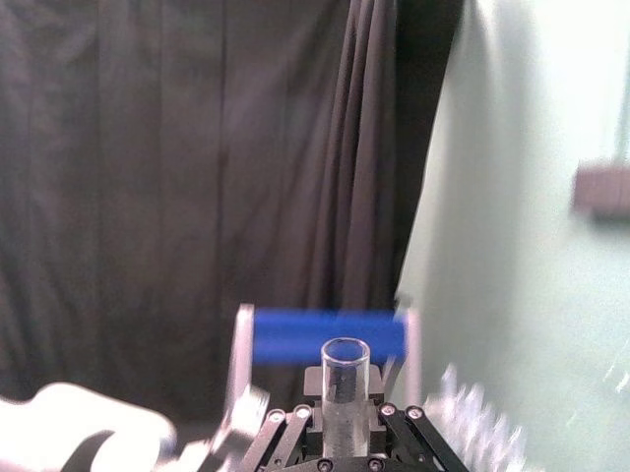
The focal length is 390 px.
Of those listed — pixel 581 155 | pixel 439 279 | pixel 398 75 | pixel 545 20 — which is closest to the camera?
pixel 581 155

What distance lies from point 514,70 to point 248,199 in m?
0.770

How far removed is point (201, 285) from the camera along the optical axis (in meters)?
1.174

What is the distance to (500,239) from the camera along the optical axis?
38.35 inches

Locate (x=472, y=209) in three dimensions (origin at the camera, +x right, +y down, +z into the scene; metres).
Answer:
(0.428, -0.090, 1.079)

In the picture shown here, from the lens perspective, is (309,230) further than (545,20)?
Yes

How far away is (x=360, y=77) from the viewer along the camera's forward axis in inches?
38.24

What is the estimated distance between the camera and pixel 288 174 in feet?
3.737

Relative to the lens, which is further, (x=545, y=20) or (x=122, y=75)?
(x=122, y=75)

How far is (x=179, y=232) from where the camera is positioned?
1.149 meters

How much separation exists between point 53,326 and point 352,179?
3.251 ft

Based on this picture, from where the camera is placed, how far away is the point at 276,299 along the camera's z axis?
3.850ft

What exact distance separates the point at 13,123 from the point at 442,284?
1325 mm

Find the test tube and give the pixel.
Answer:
(345, 380)

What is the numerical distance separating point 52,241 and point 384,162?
3.180 ft

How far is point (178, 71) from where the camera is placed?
3.535ft

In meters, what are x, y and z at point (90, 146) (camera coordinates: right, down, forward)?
(-0.649, -0.274, 1.092)

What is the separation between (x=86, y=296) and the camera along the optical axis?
3.780 ft
